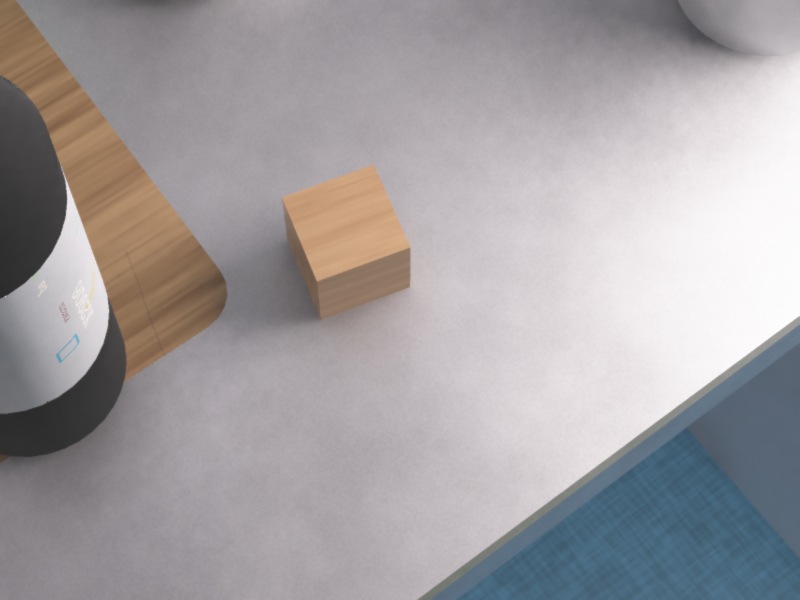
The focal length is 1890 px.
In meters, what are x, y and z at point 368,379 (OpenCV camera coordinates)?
(-0.010, 0.025, 0.595)

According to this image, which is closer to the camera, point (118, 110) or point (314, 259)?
point (314, 259)

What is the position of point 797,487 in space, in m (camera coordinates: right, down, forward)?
(0.296, 0.139, 1.407)

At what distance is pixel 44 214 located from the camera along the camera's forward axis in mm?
470

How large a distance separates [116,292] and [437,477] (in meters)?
0.120

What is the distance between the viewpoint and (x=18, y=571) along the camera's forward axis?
570 millimetres

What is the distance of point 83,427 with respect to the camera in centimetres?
58.0

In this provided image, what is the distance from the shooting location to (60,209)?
19.01 inches

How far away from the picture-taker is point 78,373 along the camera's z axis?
0.548 meters

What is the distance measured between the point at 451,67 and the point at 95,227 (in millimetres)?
131

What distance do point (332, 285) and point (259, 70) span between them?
0.096 meters

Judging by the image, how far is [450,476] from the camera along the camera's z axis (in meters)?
0.582

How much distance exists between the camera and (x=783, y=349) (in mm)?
620

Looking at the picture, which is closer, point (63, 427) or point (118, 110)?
point (63, 427)

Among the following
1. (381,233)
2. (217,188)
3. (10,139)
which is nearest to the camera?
(10,139)

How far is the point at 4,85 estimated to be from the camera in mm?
461
